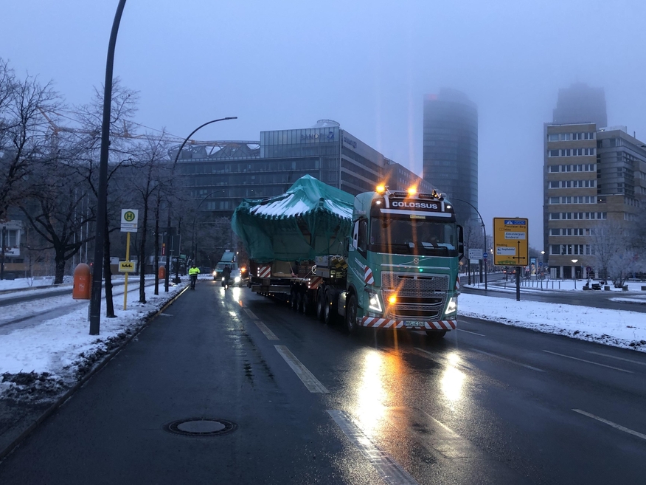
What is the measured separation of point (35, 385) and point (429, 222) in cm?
1019

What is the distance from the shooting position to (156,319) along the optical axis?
1945cm

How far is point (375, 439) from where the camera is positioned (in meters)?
6.27

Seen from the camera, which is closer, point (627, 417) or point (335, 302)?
point (627, 417)

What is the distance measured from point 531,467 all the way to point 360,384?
155 inches

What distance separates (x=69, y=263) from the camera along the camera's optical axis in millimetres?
64235

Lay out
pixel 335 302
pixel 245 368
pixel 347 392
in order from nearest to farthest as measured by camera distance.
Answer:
pixel 347 392 < pixel 245 368 < pixel 335 302

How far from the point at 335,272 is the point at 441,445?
39.3 ft

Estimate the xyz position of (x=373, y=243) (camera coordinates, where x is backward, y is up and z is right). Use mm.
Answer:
(-15198, -18, 1239)

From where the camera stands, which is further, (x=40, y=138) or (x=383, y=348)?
(x=40, y=138)

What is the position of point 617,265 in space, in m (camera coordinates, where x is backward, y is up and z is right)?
(-67.87, -2.50, 32.26)

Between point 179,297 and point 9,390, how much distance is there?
24.6 meters

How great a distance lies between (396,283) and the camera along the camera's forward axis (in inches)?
580

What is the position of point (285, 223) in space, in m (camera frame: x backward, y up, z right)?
(-23.26, 0.72, -1.43)

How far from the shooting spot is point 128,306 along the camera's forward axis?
22183 millimetres

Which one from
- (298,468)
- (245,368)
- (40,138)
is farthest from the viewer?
(40,138)

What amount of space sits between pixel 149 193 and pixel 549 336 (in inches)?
643

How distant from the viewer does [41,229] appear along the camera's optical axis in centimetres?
6705

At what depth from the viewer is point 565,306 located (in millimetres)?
27773

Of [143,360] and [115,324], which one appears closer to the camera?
[143,360]

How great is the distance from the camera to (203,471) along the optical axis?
5194mm

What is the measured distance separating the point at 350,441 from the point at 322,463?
76cm

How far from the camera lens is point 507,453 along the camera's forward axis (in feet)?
19.4
